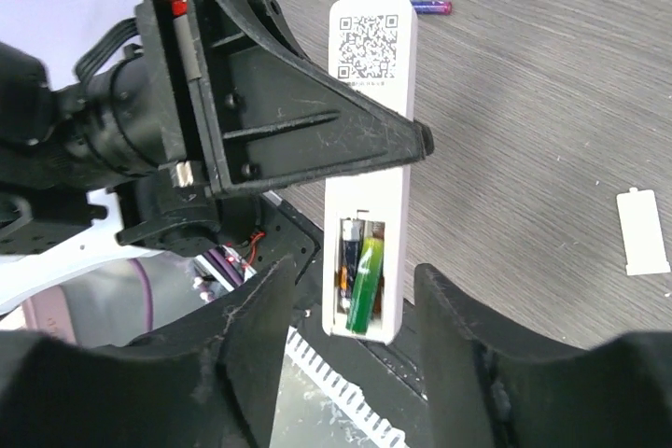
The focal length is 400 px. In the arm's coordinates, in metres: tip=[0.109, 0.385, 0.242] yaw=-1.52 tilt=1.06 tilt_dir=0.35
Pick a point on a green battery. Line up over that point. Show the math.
Green battery: at (371, 261)
Going straight down, the gripper lands at: (387, 270)
Gap right in the image ≈ -0.007 m
Gap up in the image ≈ 0.003 m
Image right, in the arm's axes = (cos(yaw), sin(yaw)) = (cos(-1.52), sin(-1.52)) = (0.051, -0.999)
Image up, in the arm's axes = (-sin(yaw), cos(yaw)) = (0.999, 0.051)
Move = gap right × image right + gap up × image up = -0.007 × (0.051, -0.999) + 0.003 × (0.999, 0.051) = (0.003, 0.007) m
Goal = tip + move = (0.109, 0.385) + (0.003, 0.007) = (0.112, 0.392) m
Length of the move = √(0.003² + 0.007²) = 0.008 m
Lined up to begin with (within 0.02 m)? 0.008 < 0.02, so yes
